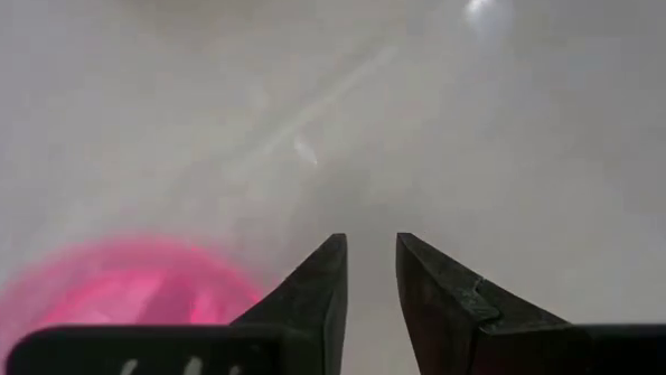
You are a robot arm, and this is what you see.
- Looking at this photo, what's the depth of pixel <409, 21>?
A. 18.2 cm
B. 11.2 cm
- A. 18.2 cm
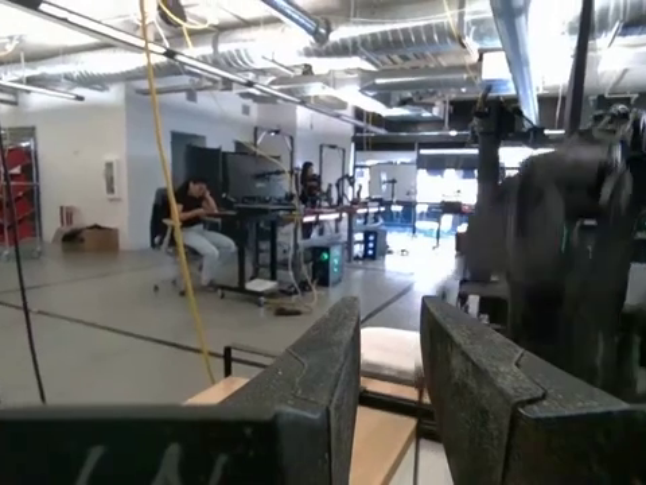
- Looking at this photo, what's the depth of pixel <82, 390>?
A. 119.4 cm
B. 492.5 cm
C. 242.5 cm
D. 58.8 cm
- C. 242.5 cm
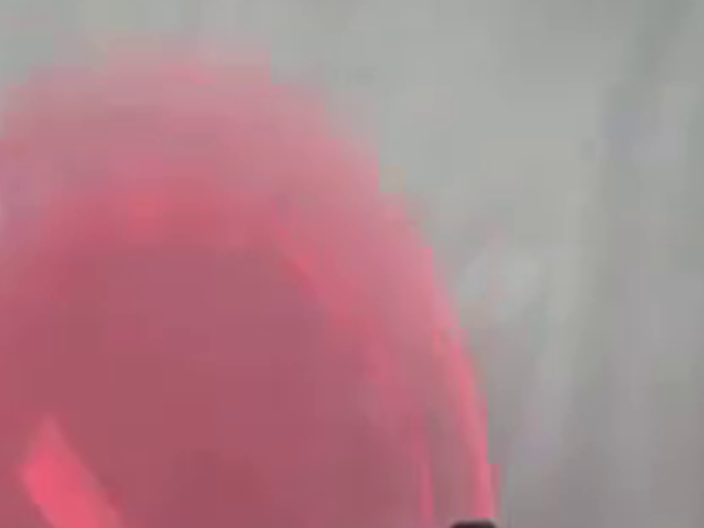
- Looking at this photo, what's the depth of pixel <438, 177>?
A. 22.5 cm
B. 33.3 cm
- A. 22.5 cm
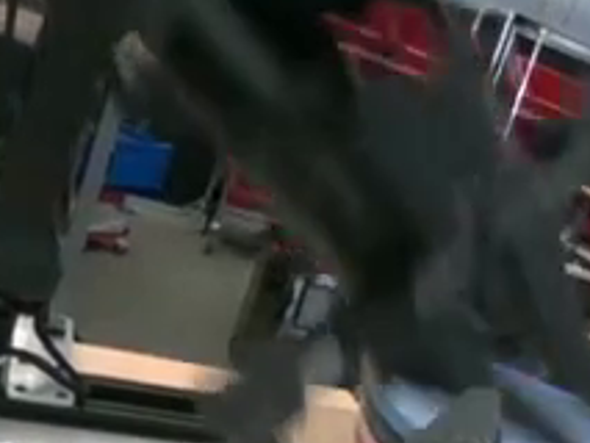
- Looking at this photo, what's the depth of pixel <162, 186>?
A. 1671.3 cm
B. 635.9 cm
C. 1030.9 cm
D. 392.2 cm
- D. 392.2 cm
